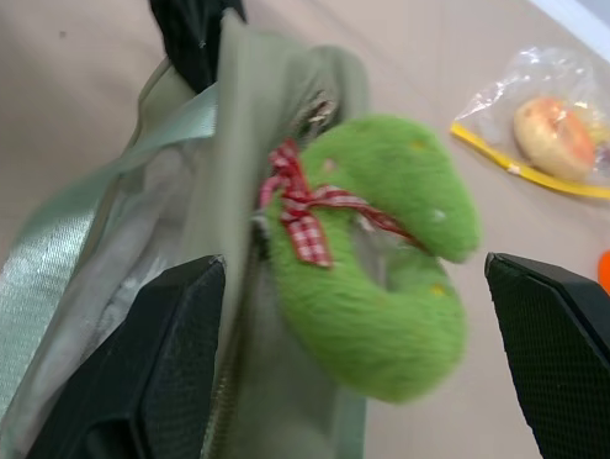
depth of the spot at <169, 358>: 7 centimetres
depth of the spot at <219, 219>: 12 centimetres
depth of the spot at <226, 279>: 11 centimetres
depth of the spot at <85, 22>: 29 centimetres
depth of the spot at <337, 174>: 12 centimetres
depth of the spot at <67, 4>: 29 centimetres
